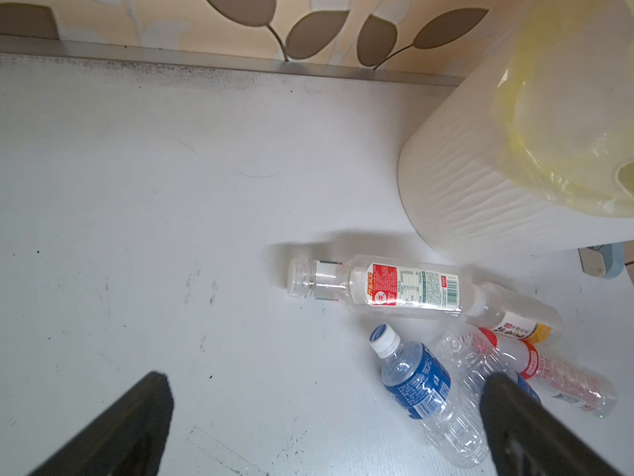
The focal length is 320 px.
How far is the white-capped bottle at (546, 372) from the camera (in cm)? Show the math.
True span: about 17.4 cm
Endpoints: (498, 351), (615, 404)
Span in pixels = sqrt((615 - 498)^2 + (404 - 351)^2) = 128 px
Depth = focal length * true span / span in pixels = 320 * 17.4 / 128 = 43.5 cm
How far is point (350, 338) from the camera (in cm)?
38.2
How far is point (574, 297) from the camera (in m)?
0.56
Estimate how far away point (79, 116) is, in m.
0.34
